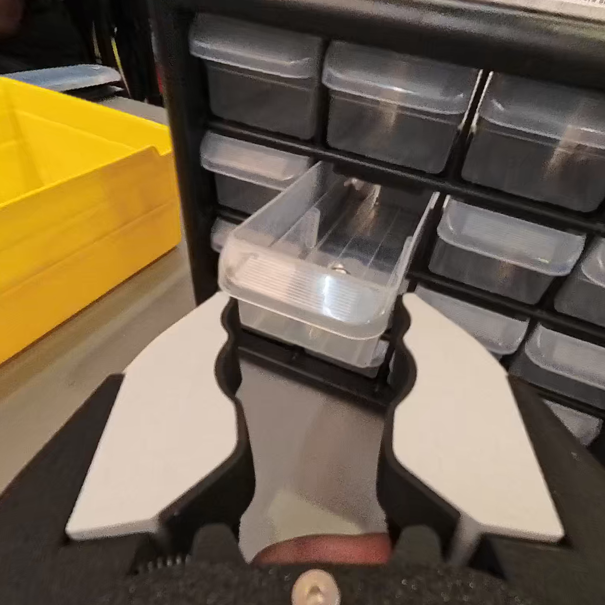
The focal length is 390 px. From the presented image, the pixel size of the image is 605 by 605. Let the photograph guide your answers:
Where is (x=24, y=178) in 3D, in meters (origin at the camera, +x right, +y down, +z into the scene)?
(-0.284, -0.124, 0.424)

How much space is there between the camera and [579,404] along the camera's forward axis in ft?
0.642

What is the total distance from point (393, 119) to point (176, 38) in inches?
3.64

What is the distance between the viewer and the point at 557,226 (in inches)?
6.10

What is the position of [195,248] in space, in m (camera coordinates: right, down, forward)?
(-0.061, -0.030, 0.232)

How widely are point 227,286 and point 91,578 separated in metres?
0.081

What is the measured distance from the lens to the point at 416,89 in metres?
0.141

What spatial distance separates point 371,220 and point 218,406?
0.131 meters

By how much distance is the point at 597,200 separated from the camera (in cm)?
14.5

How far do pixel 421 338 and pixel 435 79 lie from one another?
97mm

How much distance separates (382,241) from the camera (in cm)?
17.9

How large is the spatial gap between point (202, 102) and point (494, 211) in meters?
0.140

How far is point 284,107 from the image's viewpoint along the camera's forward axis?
178mm

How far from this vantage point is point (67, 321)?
0.997 ft

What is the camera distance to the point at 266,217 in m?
0.144

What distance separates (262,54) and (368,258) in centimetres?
8.9

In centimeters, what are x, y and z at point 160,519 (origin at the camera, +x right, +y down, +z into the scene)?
(-2.2, 3.4, 6.0)

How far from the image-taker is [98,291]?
0.317 meters
